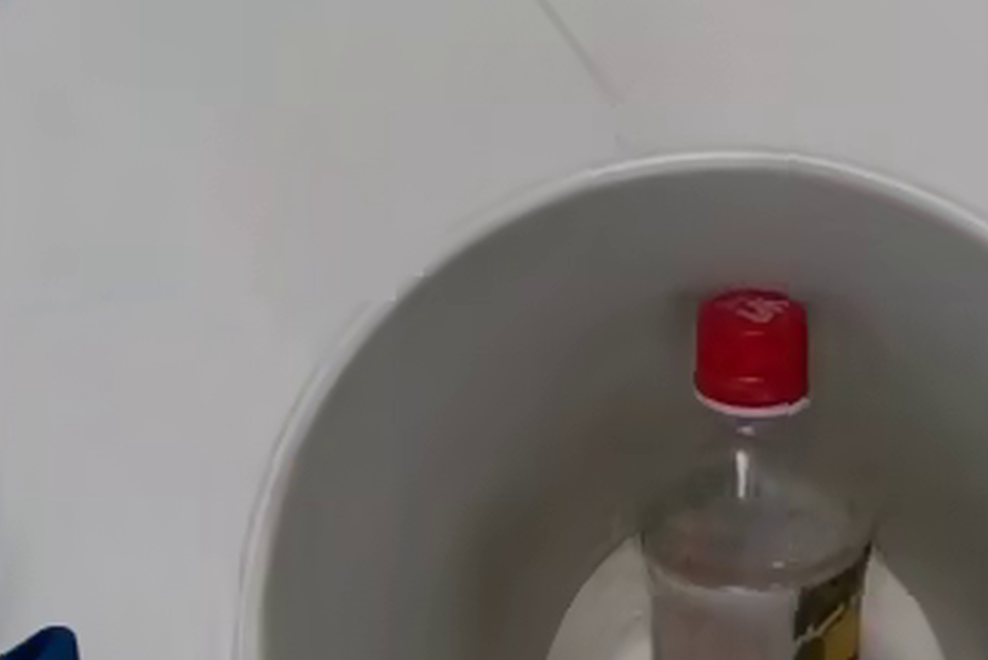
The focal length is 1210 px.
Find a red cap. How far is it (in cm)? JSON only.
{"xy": [744, 345], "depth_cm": 31.9}
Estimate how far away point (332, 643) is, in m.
0.293
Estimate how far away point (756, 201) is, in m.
0.292
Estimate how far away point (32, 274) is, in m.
0.599
